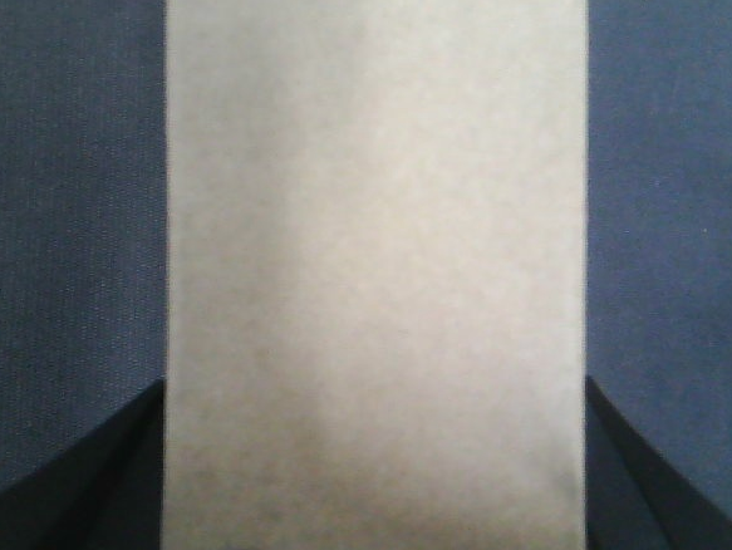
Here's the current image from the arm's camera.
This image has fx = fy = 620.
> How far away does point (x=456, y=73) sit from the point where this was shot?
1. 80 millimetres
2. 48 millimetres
1
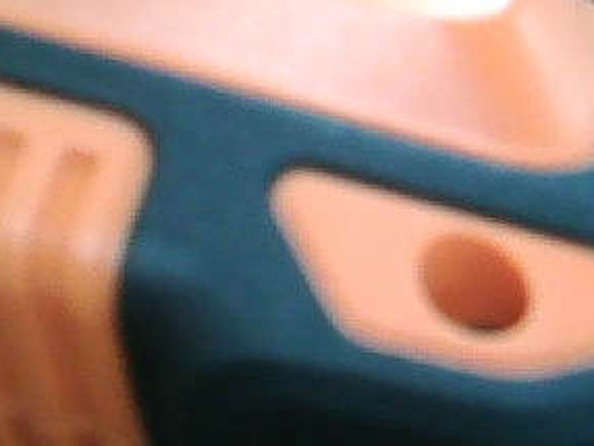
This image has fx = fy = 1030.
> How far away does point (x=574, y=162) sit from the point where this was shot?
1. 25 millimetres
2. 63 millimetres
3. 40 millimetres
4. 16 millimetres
2
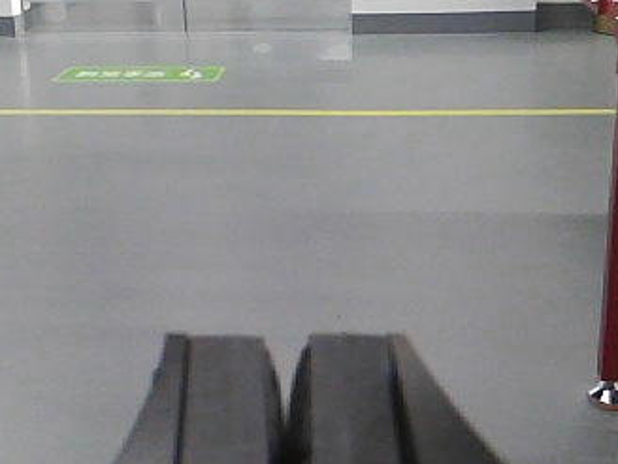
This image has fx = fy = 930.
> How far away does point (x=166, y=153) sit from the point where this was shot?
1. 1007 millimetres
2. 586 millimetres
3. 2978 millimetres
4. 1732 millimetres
3
